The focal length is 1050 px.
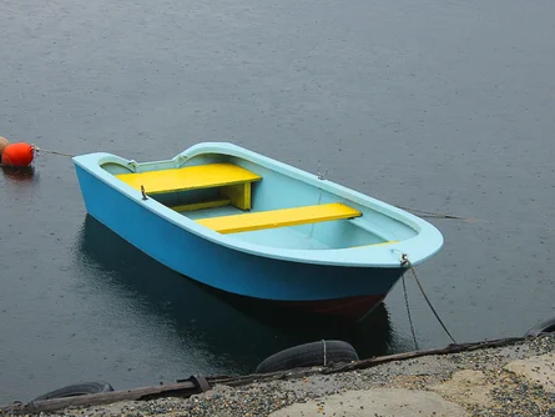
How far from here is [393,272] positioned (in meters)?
10.2

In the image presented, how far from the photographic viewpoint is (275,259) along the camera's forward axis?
10328 mm

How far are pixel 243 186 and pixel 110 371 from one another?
3.91 meters

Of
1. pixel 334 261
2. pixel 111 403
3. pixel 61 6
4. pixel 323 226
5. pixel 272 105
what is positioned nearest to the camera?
pixel 111 403

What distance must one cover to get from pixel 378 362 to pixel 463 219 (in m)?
5.52

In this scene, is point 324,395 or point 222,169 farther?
point 222,169

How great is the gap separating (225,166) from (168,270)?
211 centimetres

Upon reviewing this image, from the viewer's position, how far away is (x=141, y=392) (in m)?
8.09

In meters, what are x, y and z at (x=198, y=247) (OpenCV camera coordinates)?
(-0.85, 0.42, 11.27)

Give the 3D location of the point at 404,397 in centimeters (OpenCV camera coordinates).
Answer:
(97, 144, 798)

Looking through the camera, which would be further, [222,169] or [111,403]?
[222,169]

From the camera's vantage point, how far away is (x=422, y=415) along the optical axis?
7.71m

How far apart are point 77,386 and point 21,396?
3.40ft

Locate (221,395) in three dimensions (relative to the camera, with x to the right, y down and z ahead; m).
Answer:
(-0.43, 1.44, 8.06)

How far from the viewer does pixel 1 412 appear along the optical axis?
7.67 metres

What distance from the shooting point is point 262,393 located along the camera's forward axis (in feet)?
26.4

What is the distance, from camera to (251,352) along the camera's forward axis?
10.6 meters

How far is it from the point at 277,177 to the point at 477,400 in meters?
5.56

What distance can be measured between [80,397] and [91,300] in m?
3.76

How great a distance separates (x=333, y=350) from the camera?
9.04 m

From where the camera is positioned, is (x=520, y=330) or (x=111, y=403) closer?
(x=111, y=403)

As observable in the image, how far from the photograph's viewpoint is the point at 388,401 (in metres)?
7.91

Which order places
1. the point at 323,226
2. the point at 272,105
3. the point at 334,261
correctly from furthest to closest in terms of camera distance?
the point at 272,105, the point at 323,226, the point at 334,261
